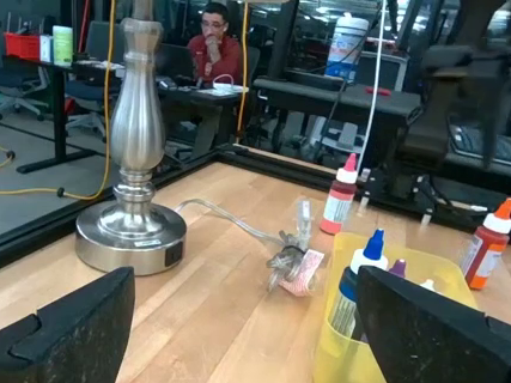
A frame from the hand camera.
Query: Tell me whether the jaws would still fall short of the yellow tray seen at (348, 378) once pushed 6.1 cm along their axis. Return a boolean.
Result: true
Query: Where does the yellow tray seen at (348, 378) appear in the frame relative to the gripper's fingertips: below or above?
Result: below
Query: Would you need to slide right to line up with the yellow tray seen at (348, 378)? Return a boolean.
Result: true
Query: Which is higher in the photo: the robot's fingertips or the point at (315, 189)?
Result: the point at (315, 189)
